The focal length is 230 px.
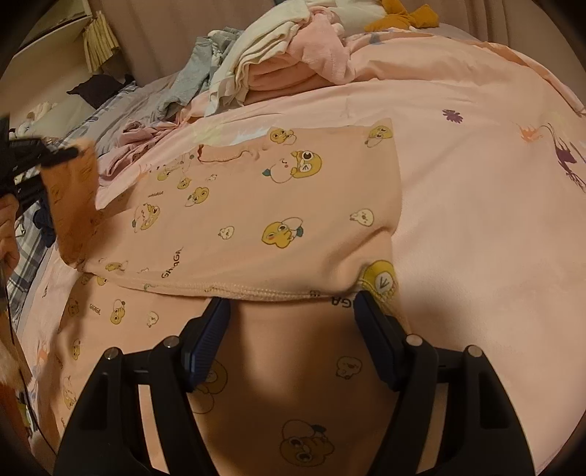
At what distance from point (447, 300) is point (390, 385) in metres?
0.054

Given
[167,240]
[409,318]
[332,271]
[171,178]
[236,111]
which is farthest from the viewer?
[236,111]

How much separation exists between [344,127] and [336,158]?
0.052 meters

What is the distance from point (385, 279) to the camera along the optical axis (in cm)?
10.3

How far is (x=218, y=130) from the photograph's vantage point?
303 millimetres

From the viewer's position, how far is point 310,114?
24.8 cm

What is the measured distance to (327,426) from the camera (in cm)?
7.1

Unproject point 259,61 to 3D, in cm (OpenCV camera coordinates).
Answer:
(-5.1, -26.4, 25.5)

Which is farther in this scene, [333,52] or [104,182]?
[104,182]

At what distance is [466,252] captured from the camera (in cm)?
9.7

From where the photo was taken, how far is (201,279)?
5.12 inches

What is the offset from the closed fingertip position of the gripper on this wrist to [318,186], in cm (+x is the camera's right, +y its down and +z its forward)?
(1.6, -7.3, 2.8)

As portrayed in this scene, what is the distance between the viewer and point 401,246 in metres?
0.113

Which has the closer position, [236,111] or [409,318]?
[409,318]

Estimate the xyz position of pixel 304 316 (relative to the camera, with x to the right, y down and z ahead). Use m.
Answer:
(0.006, 0.038, 0.106)

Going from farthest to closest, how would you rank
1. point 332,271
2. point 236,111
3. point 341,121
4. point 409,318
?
1. point 236,111
2. point 341,121
3. point 332,271
4. point 409,318

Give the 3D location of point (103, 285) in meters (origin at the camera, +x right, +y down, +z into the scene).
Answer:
(-0.206, 0.050, 0.173)

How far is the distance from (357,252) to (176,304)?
0.388 ft

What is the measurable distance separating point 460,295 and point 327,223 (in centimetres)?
8.7

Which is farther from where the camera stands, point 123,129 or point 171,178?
point 123,129

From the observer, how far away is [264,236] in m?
0.142

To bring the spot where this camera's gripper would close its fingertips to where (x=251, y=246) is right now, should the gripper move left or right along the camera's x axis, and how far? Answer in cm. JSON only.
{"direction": "left", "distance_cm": 2.8}

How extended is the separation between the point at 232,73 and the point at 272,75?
0.067 m

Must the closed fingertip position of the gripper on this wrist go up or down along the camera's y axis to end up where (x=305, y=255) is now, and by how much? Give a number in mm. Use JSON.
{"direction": "up", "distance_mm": 28}

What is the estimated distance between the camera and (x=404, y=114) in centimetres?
19.4

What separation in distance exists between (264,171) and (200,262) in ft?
0.318

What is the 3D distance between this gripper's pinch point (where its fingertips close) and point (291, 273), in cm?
2.4
